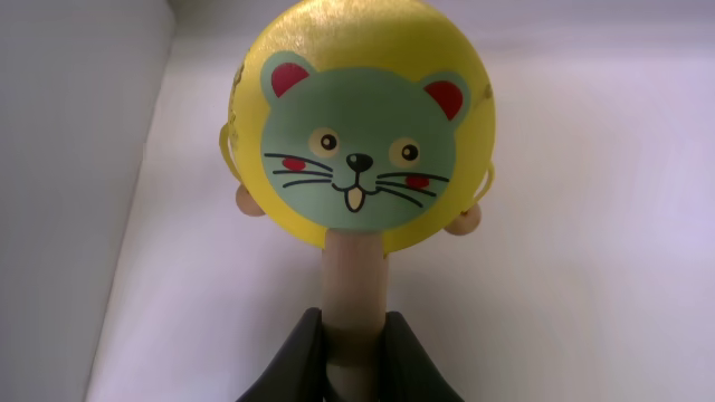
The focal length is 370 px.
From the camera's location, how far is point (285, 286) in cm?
12.8

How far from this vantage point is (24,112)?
9.8 cm

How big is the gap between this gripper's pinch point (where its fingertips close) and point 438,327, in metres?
0.037

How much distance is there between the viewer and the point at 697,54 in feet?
0.518

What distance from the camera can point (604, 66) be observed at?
0.515 feet

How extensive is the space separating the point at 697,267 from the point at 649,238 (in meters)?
0.017

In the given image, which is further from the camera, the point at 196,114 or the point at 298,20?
the point at 196,114

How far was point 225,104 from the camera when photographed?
15.5 cm

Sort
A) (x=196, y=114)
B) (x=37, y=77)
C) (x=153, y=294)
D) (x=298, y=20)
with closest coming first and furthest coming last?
(x=298, y=20) < (x=37, y=77) < (x=153, y=294) < (x=196, y=114)

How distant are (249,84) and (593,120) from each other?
0.139 metres

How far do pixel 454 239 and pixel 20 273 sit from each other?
0.425 feet

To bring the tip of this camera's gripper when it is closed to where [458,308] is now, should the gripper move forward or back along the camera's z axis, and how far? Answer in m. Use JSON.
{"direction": "forward", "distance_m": 0.024}

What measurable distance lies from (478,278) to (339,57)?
0.296 feet

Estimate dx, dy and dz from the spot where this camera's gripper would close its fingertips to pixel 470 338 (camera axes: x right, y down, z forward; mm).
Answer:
(38, 14, 21)

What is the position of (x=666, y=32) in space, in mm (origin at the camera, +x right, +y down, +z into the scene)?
(139, -77, 162)

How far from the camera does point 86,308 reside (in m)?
0.119

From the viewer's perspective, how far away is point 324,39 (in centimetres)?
7.2

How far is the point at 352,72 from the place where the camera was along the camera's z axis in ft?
0.238

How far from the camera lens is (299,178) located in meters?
0.079

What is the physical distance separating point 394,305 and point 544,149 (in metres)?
0.086

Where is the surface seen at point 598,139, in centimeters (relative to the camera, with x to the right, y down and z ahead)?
(9.7, -2.6, 14.5)

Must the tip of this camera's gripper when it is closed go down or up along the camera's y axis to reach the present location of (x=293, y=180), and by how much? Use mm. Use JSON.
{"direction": "up", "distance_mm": 36}

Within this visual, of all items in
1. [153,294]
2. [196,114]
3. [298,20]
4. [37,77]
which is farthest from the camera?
[196,114]

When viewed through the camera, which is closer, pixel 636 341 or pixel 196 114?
pixel 636 341

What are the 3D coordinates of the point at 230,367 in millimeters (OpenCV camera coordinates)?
(-41, 53, 119)
